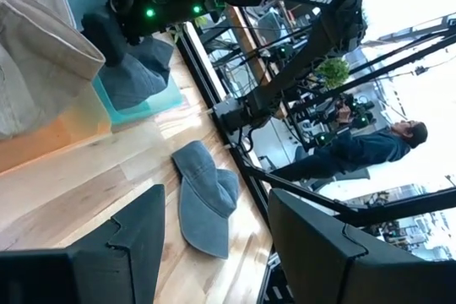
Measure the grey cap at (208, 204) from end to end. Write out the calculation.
True size ≈ 21.8 cm
Edges: (201, 141), (215, 256)
Apparent size = √((215 - 201)² + (256 - 141)²) = 116 px
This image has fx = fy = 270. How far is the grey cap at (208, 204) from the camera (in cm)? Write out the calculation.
Distance = focal length × true size / apparent size = 270 × 21.8 / 116 = 50.7 cm
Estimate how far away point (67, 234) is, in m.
0.31
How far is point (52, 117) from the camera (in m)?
0.32
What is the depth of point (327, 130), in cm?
287.9
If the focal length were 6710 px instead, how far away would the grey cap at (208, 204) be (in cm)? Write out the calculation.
Distance = focal length × true size / apparent size = 6710 × 21.8 / 116 = 1261.0 cm
